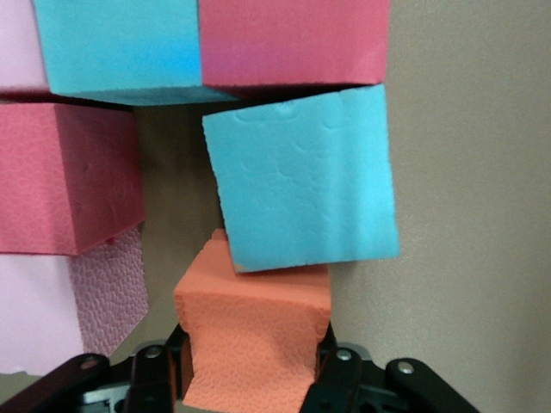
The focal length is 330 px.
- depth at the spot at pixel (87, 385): 10.0 cm.
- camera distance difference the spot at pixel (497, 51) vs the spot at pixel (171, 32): 3.9 cm.
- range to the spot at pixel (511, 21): 14.3 cm.
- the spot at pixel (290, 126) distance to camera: 11.0 cm.
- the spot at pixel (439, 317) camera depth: 17.9 cm.
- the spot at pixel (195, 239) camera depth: 18.8 cm.
